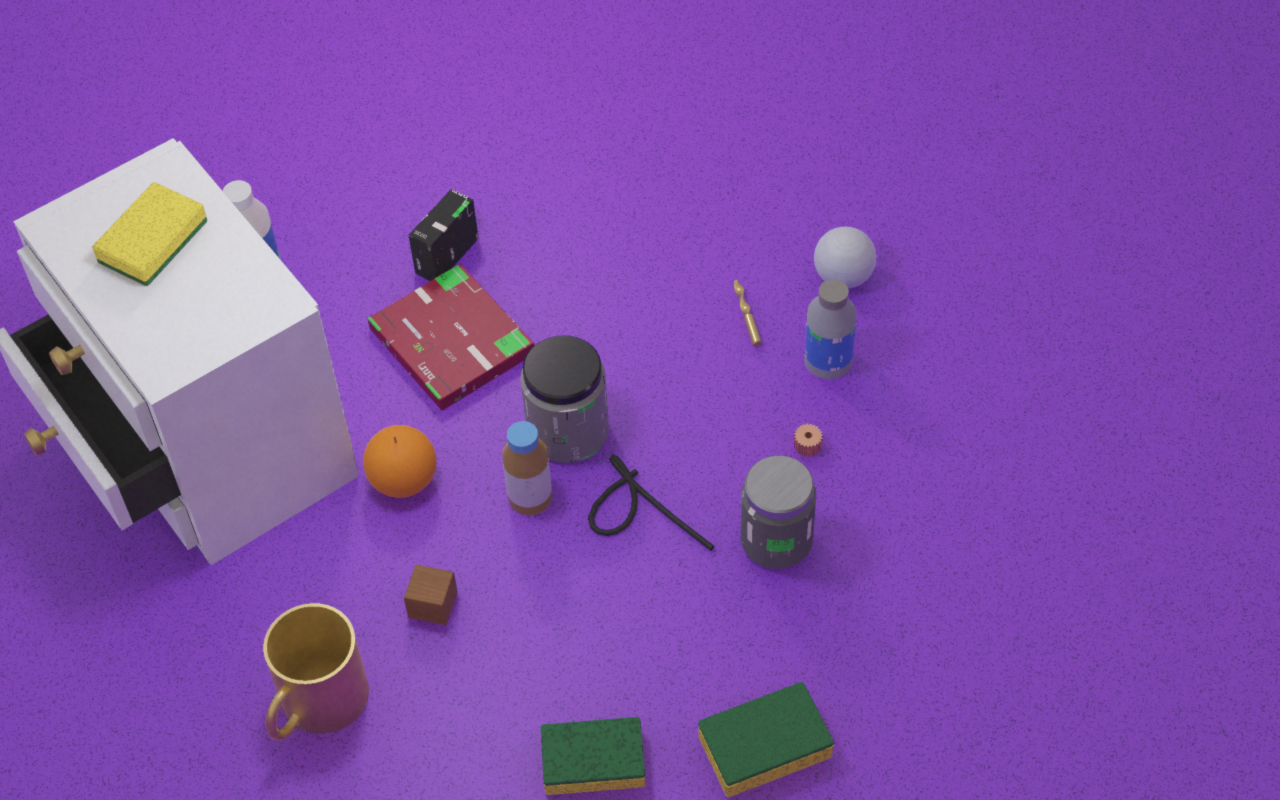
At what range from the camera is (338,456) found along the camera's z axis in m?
2.11

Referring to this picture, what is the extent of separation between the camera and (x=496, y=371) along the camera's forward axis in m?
2.22

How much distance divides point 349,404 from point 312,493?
0.13 m

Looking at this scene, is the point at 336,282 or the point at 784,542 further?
the point at 336,282

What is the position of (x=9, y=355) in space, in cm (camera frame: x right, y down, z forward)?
(-61.2, -4.3, 204.3)

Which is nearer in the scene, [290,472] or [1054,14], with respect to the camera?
[290,472]

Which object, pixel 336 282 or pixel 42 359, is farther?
pixel 336 282

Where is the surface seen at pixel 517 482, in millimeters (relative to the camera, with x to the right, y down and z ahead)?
(-121, 81, 2078)

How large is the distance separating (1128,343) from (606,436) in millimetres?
564

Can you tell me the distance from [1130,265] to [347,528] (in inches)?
35.01

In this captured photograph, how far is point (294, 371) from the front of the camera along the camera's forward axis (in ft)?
6.47

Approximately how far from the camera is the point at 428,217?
2.27 meters

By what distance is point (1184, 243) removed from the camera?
7.570ft

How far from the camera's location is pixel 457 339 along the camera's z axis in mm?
2232

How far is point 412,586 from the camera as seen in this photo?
2034 mm

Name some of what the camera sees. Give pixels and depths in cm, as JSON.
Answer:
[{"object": "jar", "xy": [566, 397], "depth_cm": 206.8}, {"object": "ball", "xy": [845, 256], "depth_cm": 223.2}]

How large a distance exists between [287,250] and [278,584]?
431 mm

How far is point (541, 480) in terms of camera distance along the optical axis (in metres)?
2.08
